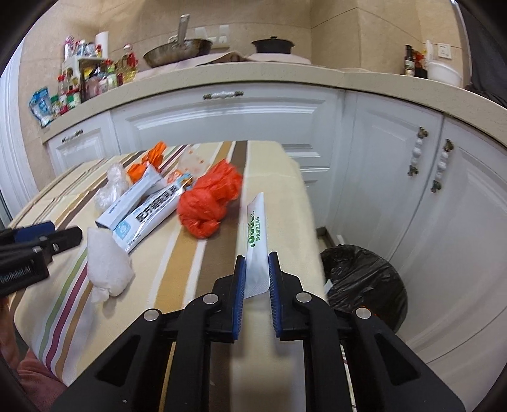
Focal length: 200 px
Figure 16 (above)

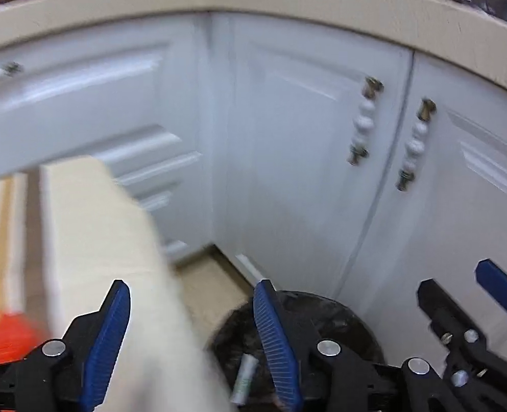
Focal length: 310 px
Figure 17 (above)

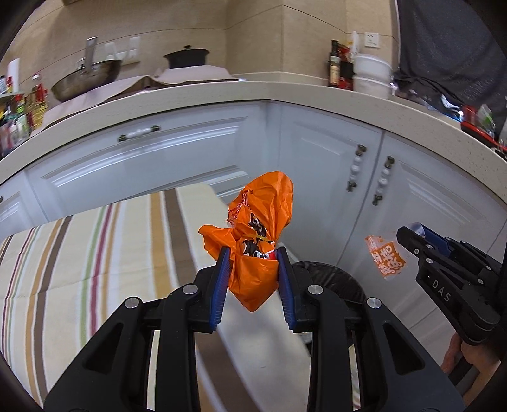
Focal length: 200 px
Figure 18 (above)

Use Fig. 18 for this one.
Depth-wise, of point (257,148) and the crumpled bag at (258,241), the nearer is the crumpled bag at (258,241).
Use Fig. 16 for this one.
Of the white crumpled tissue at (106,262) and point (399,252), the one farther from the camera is point (399,252).
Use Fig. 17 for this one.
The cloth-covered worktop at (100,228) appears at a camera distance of 10.1 inches.
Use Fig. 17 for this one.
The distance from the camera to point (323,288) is 23.1 inches.
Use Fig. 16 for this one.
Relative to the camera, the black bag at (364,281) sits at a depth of 16.7 inches.
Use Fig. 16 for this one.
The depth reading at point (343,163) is 26.3 inches.
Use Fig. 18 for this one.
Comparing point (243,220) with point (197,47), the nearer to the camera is point (243,220).
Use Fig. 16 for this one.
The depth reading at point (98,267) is 4.4 inches.
